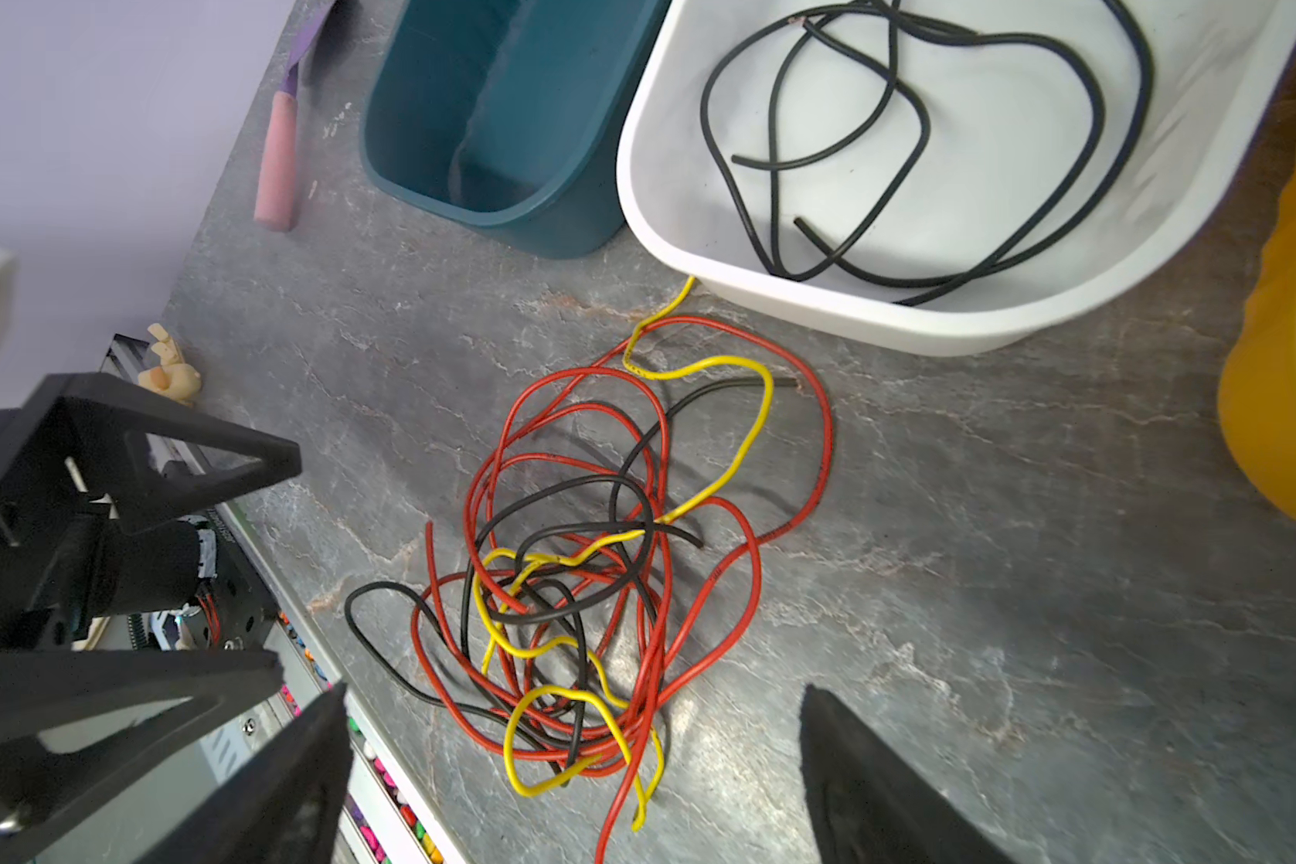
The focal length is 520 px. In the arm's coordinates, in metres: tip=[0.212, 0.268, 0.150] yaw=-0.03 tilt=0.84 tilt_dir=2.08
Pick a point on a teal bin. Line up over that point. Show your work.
Teal bin: pixel (515, 59)
Spot straight below the gripper: (732, 625)
Offset right in the picture: about -0.111 m
Offset up in the picture: about 0.309 m
Picture right, in the arm's axes = (cos(yaw), sin(yaw)) = (cos(-0.03), sin(-0.03)) = (1.000, -0.030)
Picture up, in the arm's axes = (-sin(yaw), cos(yaw)) = (0.030, 1.000)
Move = offset right * picture right + offset up * picture up = -0.111 * (1.000, -0.030) + 0.309 * (0.030, 1.000) = (-0.102, 0.312) m
New position = tip + move = (0.212, 0.268) + (-0.102, 0.312) = (0.110, 0.580) m
Distance to move = sqrt((-0.102)^2 + 0.312^2) = 0.328 m
Already lined up (within 0.02 m)? 0.328 >= 0.02, so no
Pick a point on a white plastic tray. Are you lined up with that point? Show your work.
White plastic tray: pixel (1010, 113)
Spot straight below the gripper: (732, 625)
Offset right in the picture: about 0.113 m
Offset up in the picture: about 0.174 m
Picture right, in the arm's axes = (cos(yaw), sin(yaw)) = (cos(-0.03), sin(-0.03)) = (1.000, -0.030)
Picture up, in the arm's axes = (-sin(yaw), cos(yaw)) = (0.030, 1.000)
Move = offset right * picture right + offset up * picture up = 0.113 * (1.000, -0.030) + 0.174 * (0.030, 1.000) = (0.118, 0.171) m
New position = tip + move = (0.212, 0.268) + (0.118, 0.171) = (0.330, 0.439) m
Distance to move = sqrt(0.118^2 + 0.171^2) = 0.208 m
Lined up (within 0.02 m)? 0.208 >= 0.02, so no
